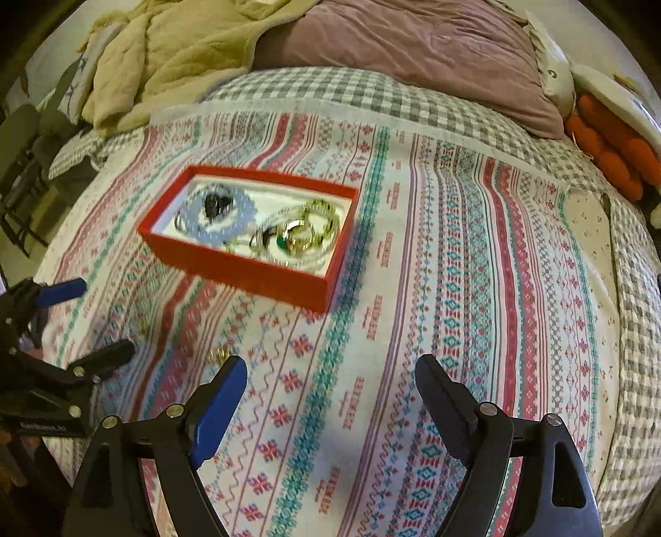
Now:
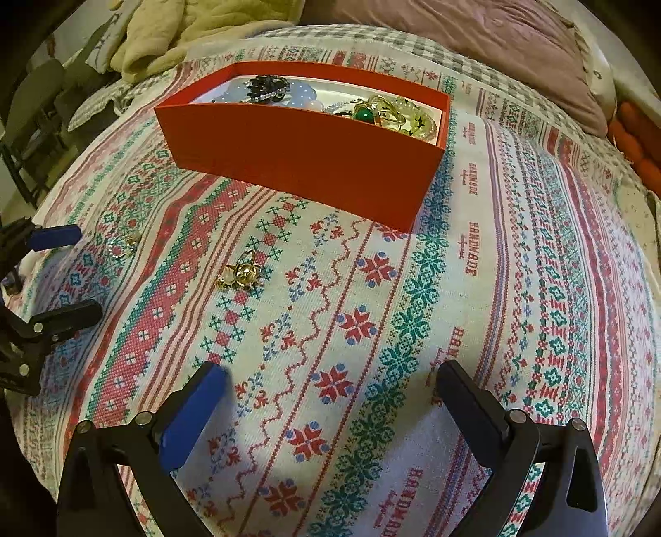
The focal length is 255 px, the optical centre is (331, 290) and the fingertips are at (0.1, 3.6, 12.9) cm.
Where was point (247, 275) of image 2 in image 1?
[224, 355]
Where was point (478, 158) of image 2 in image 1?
[396, 225]
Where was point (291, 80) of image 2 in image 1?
[234, 189]
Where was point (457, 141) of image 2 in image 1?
[379, 209]
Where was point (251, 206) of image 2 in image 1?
[220, 305]
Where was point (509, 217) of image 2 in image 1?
[413, 283]
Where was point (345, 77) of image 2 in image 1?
[277, 179]
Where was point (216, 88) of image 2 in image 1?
[178, 196]
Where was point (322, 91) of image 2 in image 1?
[260, 195]
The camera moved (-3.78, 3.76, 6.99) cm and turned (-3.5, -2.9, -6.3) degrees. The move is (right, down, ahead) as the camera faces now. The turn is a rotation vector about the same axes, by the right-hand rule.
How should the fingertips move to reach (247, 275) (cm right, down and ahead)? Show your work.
Same point in image 1: (224, 355)
Lens distortion: too large to triangulate
Estimated depth ≈ 11.7 cm
Right of the camera = (x − centre x) × depth ÷ focal length = (247 − 331) × 11.7 ÷ 255 = -3.9 cm
Down from the camera = (y − centre y) × depth ÷ focal length = (275 − 290) × 11.7 ÷ 255 = -0.7 cm
From the fingertips = (right, down, depth) − fingertips = (-3.9, -0.7, 11.7) − (0.1, 3.6, 12.9) = (-4.0, -4.3, -1.2) cm
Between the fingers? no
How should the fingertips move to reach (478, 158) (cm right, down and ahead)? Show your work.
Same point in image 1: (396, 225)
Lens distortion: too large to triangulate
Estimated depth ≈ 16.4 cm
Right of the camera ≈ 12.1 cm
Down from the camera ≈ -10.8 cm
From the fingertips = (right, down, depth) − fingertips = (12.1, -10.8, 16.4) − (0.1, 3.6, 12.9) = (12.0, -14.4, 3.5) cm
Between the fingers? no
